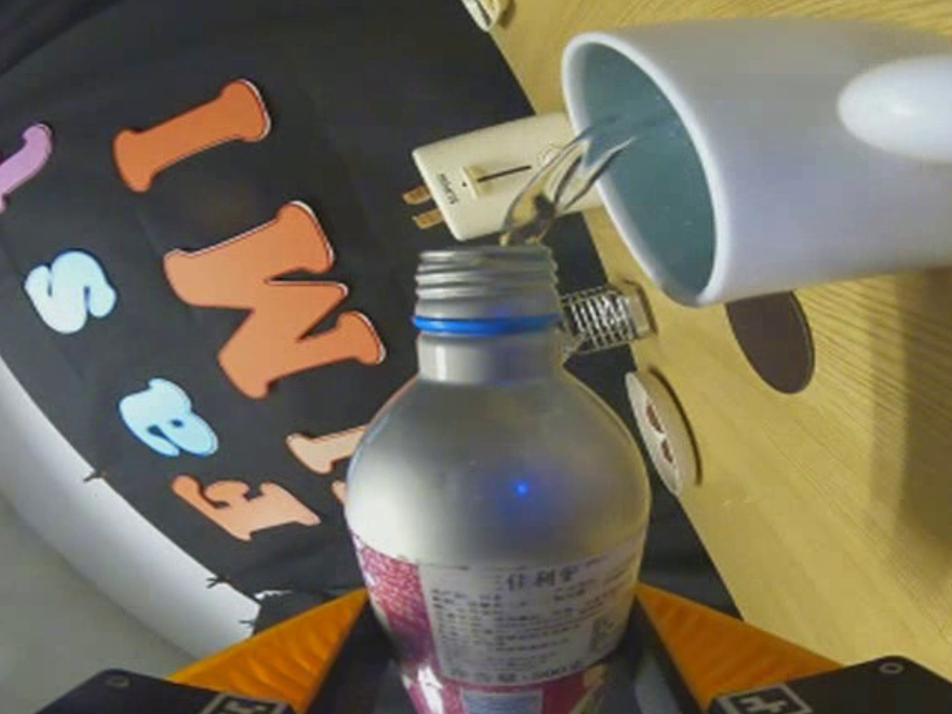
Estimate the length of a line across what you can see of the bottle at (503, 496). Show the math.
Actual span ≈ 6.0 cm
Endpoints: (354, 539), (640, 457)
Span in pixels = sqrt((640 - 354)^2 + (539 - 457)^2) = 298 px
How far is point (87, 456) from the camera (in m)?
1.12
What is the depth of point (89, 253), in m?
0.81
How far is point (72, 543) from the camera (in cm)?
149.2
